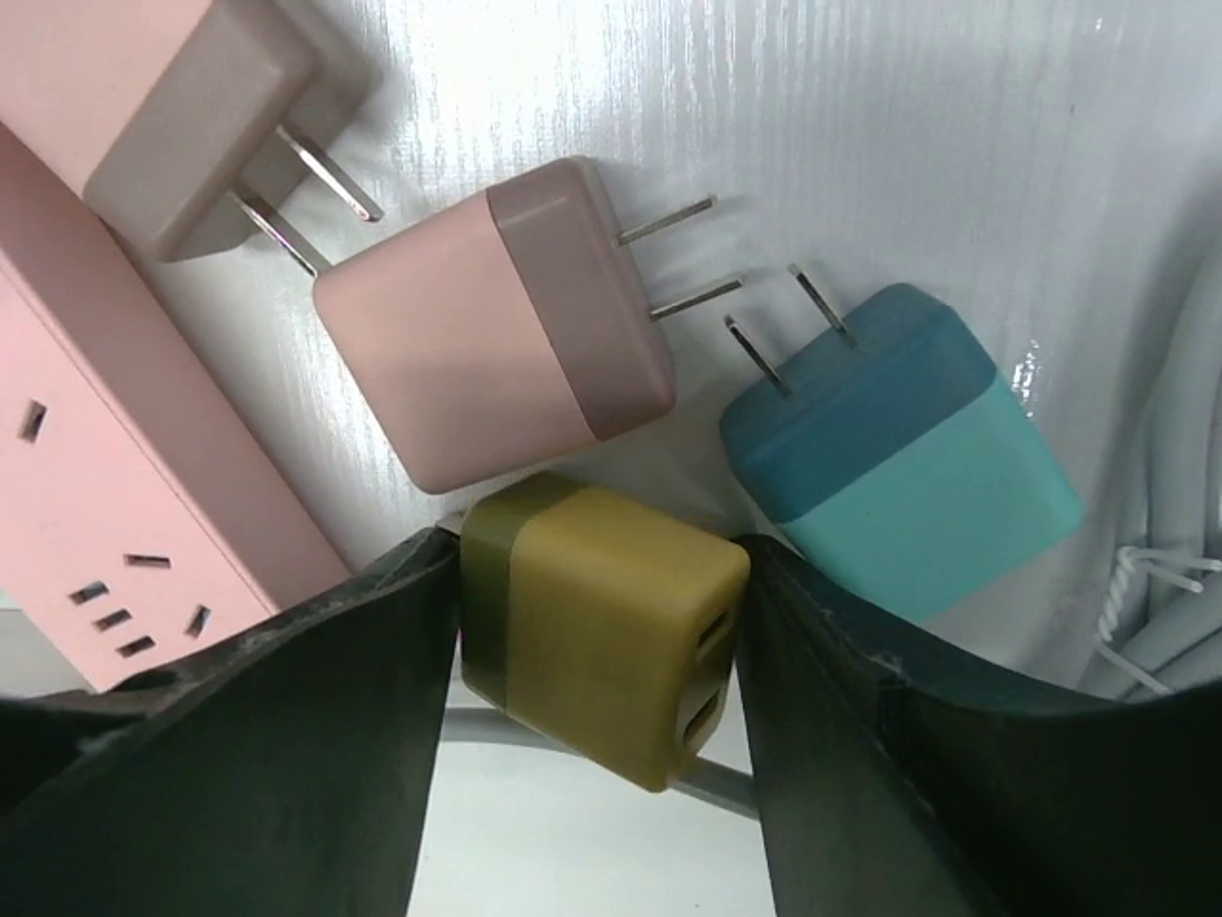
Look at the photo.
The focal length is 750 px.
[request] Is the yellow plug at column 600, row 602's width bigger than 9 cm?
[reply] No.
[request] I want to know how far the teal plug at column 888, row 449 is from the pink power strip at column 155, row 535. [cm] Tell me briefly.
[reply] Estimated: 12.0 cm.
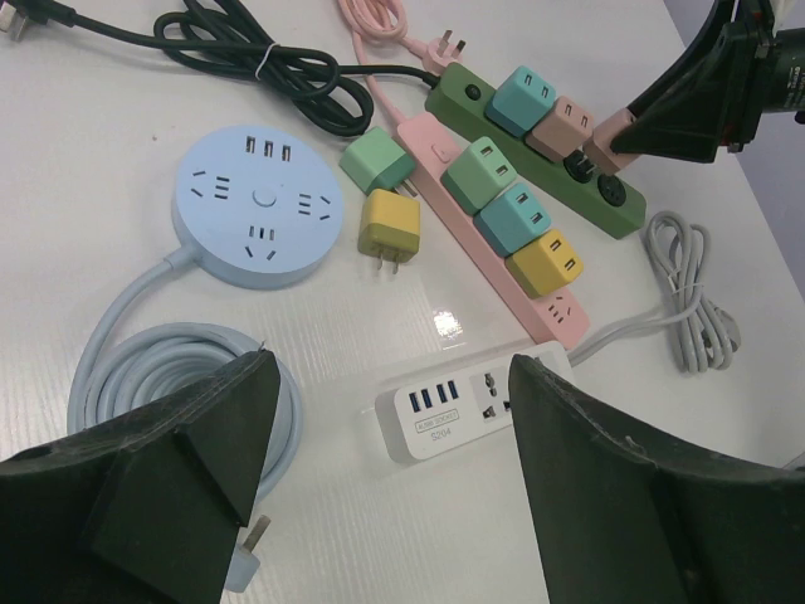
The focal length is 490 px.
[request] Is the plug at column 546, row 264's width bigger than 10 cm?
[reply] No.
[request] I want to know how far the pink power strip at column 549, row 317 is from the white power strip at column 440, row 412. [cm] Tell me briefly.
[reply] Estimated: 13.1 cm.
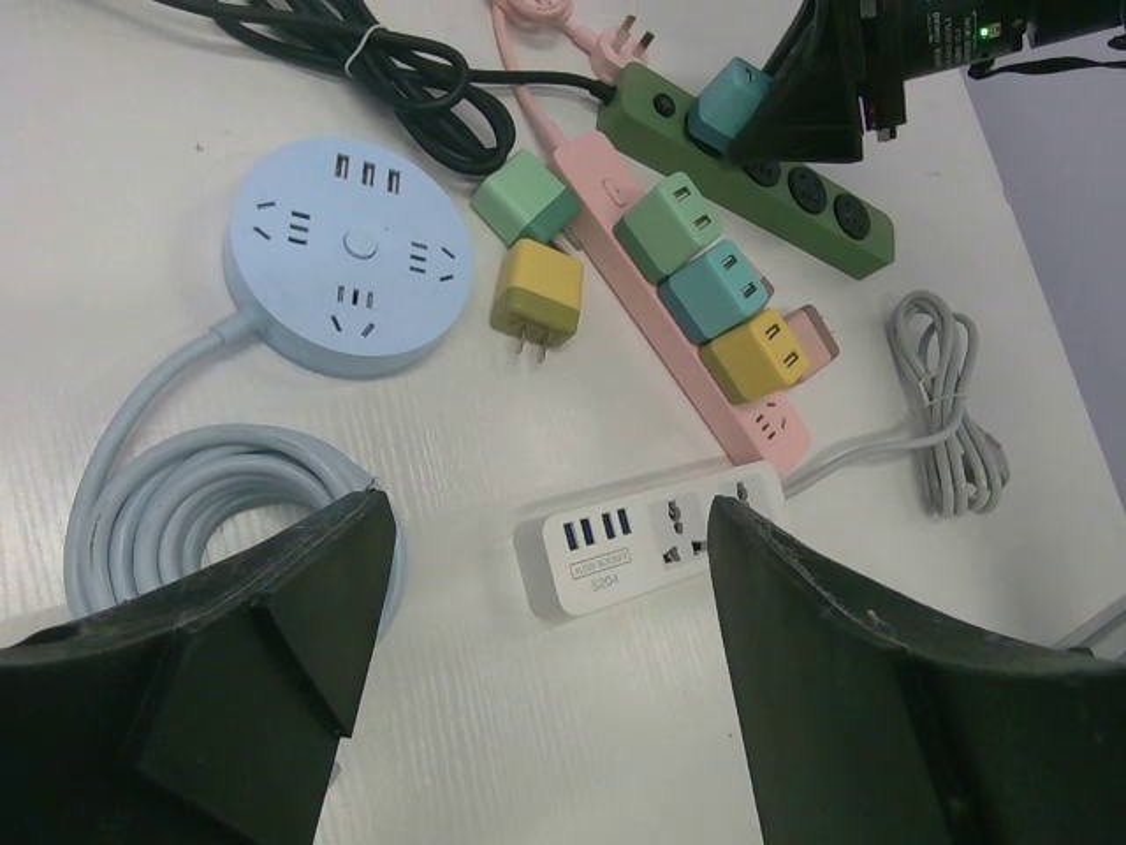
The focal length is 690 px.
[request] I want to know how far the white power strip at column 595, row 555 is from the teal plug at column 671, row 224. [cm] Tell me briefly.
[reply] Estimated: 17.0 cm.
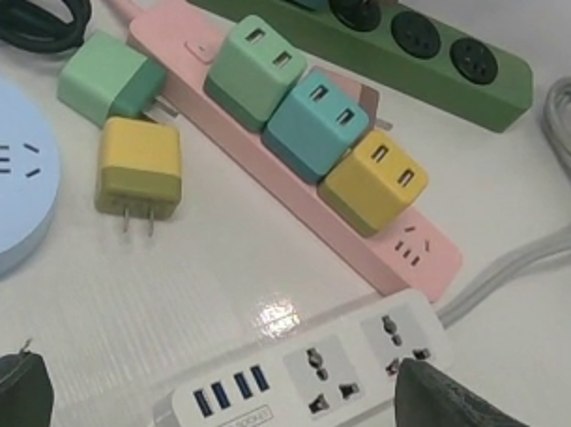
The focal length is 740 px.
[request] I want to know how far the green power strip at column 397, row 47 is from the plug at column 377, row 182. [cm] Tell me briefly.
[reply] Estimated: 14.5 cm.
